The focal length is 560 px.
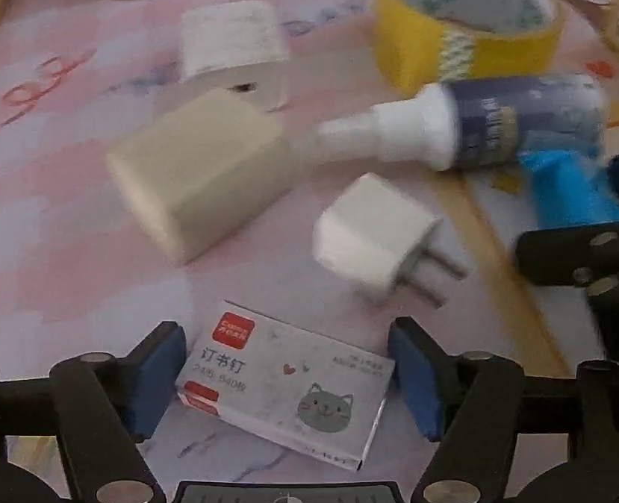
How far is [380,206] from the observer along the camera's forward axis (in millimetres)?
170

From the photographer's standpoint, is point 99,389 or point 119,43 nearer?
point 99,389

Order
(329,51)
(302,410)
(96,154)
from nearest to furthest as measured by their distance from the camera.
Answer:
(302,410)
(96,154)
(329,51)

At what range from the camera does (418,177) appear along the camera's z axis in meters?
0.209

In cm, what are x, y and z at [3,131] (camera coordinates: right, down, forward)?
(-14.1, -5.3, 22.4)

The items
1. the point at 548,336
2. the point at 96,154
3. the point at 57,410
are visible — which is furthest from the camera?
the point at 96,154

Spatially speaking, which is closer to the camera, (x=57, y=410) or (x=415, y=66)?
(x=57, y=410)

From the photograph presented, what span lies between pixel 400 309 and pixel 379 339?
13 mm

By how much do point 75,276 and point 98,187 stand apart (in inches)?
1.62

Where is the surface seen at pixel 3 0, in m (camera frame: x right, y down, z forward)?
(-0.192, -0.153, 0.284)

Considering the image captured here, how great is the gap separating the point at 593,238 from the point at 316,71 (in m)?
0.152

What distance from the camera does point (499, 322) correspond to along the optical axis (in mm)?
174

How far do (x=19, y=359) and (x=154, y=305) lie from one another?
1.97 inches

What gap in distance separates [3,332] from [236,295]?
82 millimetres

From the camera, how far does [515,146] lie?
19.3 centimetres

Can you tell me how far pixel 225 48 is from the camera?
0.215 meters

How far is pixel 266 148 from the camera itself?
0.183 m

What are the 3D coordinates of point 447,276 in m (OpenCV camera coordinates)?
(0.046, 0.009, 0.181)

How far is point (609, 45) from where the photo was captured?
26.8 centimetres

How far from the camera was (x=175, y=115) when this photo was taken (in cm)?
18.7

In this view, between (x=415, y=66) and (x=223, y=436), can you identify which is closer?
(x=223, y=436)

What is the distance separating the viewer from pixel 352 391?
0.449 feet

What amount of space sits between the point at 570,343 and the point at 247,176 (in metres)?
0.122
